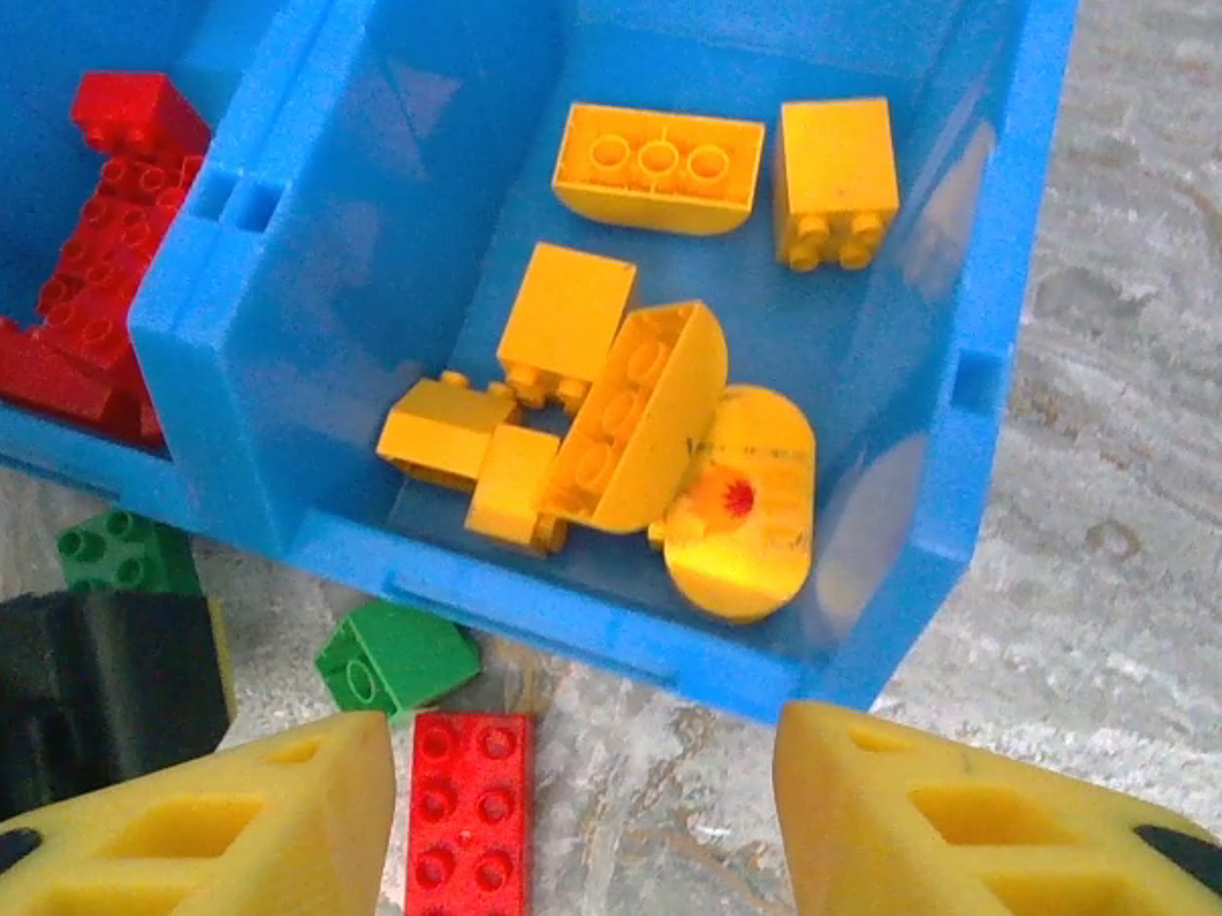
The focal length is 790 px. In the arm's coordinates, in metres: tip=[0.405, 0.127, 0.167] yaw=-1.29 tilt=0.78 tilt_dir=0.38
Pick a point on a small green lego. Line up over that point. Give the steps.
Small green lego: at (392, 657)
Where the gripper would land: (635, 730)
Gap right in the picture ≈ -0.064 m
Gap up in the picture ≈ 0.020 m
Picture right, in the arm's axes = (cos(yaw), sin(yaw)) = (cos(-1.29), sin(-1.29)) = (0.277, -0.961)
Picture up, in the arm's axes = (-sin(yaw), cos(yaw)) = (0.961, 0.277)
Move = gap right × picture right + gap up × picture up = -0.064 × (0.277, -0.961) + 0.020 × (0.961, 0.277) = (0.001, 0.067) m
Target = tip + move = (0.405, 0.127) + (0.001, 0.067) = (0.406, 0.194) m
Distance to move = √(0.001² + 0.067²) = 0.067 m
Lined up already (within 0.02 m)? 0.067 ≥ 0.02, so no
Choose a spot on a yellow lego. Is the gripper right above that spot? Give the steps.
Yellow lego: at (651, 171)
Where the gripper would land: (635, 730)
Gap right in the picture ≈ 0.014 m
Gap up in the picture ≈ 0.165 m
Picture right, in the arm's axes = (cos(yaw), sin(yaw)) = (cos(-1.29), sin(-1.29)) = (0.277, -0.961)
Picture up, in the arm's axes = (-sin(yaw), cos(yaw)) = (0.961, 0.277)
Move = gap right × picture right + gap up × picture up = 0.014 × (0.277, -0.961) + 0.165 × (0.961, 0.277) = (0.162, 0.032) m
Target = tip + move = (0.405, 0.127) + (0.162, 0.032) = (0.567, 0.159) m
Distance to move = √(0.162² + 0.032²) = 0.165 m
Lined up (within 0.02 m)? 0.165 ≥ 0.02, so no
